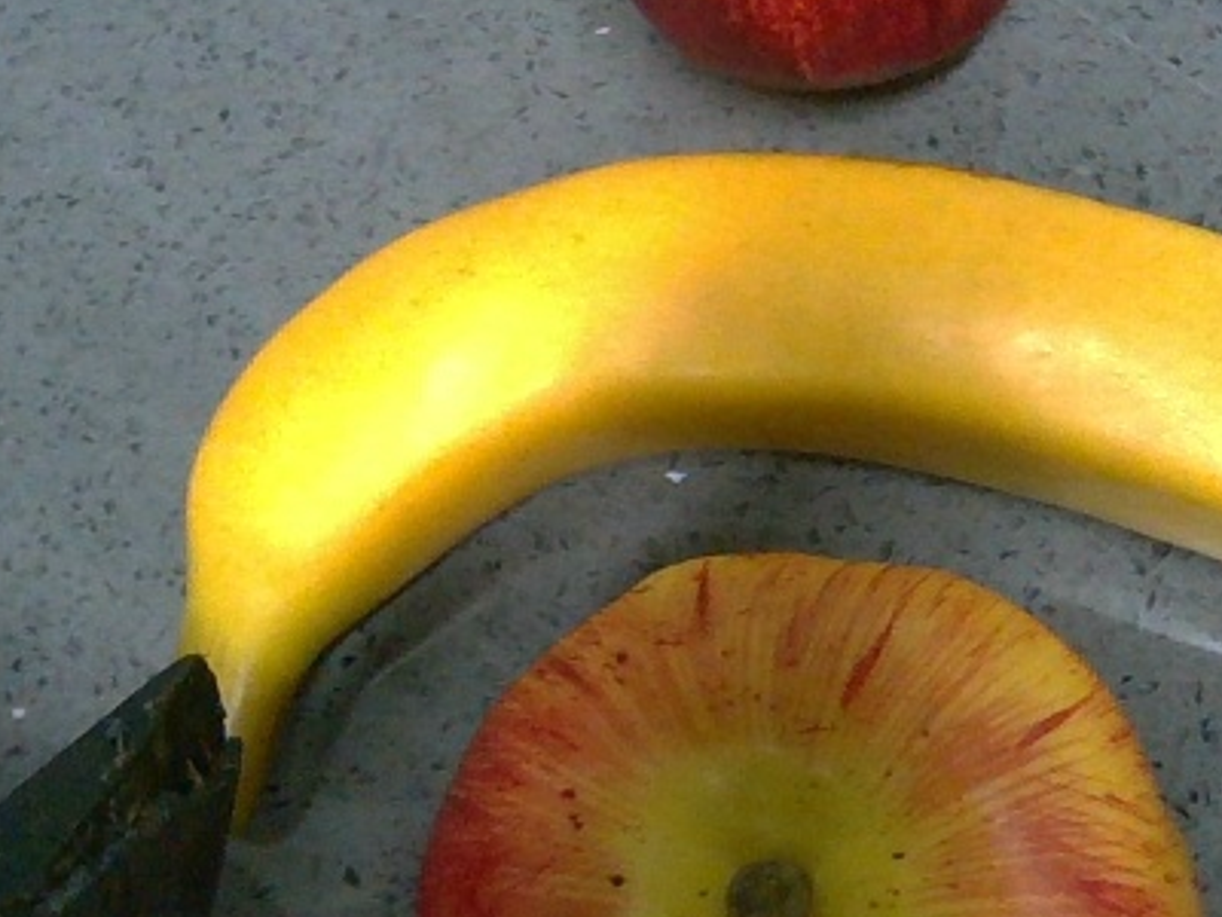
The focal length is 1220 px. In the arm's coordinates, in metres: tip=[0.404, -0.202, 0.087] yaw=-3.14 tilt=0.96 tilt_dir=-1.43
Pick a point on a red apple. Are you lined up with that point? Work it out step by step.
Red apple: at (808, 891)
Going straight down, the gripper lands at: (708, 682)
Error right in the image ≈ 0.008 m
Error up in the image ≈ -0.016 m
Image right, in the arm's axes = (cos(yaw), sin(yaw)) = (cos(-3.14), sin(-3.14)) = (-1.000, -0.002)
Image up, in the arm's axes = (-sin(yaw), cos(yaw)) = (0.002, -1.000)
Move = error right * image right + error up * image up = 0.008 * (-1.000, -0.002) + (-0.016) * (0.002, -1.000) = (-0.008, 0.016) m
Goal = tip + move = (0.404, -0.202) + (-0.008, 0.016) = (0.396, -0.186) m
Distance to move = sqrt((-0.008)^2 + 0.016^2) = 0.018 m
Lined up (within 0.02 m)? 0.018 < 0.02, so yes
